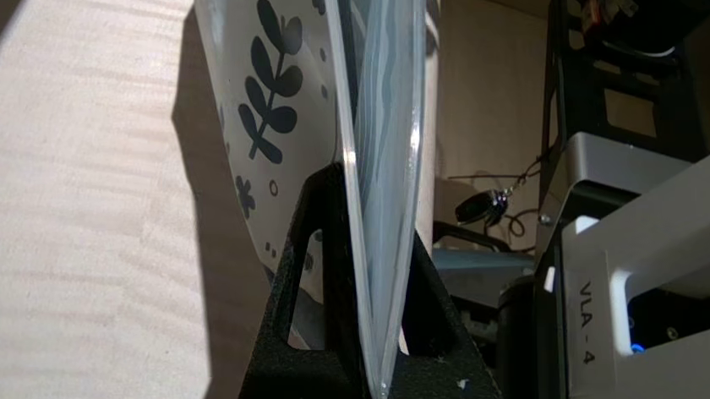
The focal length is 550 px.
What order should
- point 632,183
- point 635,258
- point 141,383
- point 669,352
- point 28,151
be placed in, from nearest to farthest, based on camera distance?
point 141,383 → point 28,151 → point 669,352 → point 635,258 → point 632,183

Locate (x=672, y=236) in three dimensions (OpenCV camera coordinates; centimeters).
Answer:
(19.8, 2.3, 36.6)

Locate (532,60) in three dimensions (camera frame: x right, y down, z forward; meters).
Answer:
(0.478, -0.379, 1.551)

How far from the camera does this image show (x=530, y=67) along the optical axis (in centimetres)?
153.1

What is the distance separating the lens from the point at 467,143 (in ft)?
4.34

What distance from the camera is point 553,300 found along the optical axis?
1.522 ft

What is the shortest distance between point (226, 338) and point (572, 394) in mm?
311

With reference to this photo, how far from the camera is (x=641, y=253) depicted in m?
0.39

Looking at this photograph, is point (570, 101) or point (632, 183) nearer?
point (632, 183)

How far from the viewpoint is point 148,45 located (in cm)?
24.0

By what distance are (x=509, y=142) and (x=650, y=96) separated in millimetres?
804

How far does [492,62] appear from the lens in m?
1.49

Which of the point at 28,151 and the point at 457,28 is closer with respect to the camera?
the point at 28,151

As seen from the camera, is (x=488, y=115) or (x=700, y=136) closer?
(x=700, y=136)

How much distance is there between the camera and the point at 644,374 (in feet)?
1.16

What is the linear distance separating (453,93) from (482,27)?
280mm

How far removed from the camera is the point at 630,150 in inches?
20.24

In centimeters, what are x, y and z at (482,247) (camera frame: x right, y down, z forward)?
(20.9, 8.0, 94.5)

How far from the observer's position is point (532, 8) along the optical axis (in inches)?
62.48

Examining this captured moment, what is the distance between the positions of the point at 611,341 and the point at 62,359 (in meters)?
0.35

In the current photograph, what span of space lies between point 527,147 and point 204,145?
4.138 ft

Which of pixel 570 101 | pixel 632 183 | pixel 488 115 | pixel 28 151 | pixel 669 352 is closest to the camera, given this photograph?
pixel 28 151

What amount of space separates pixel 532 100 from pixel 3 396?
4.795 feet
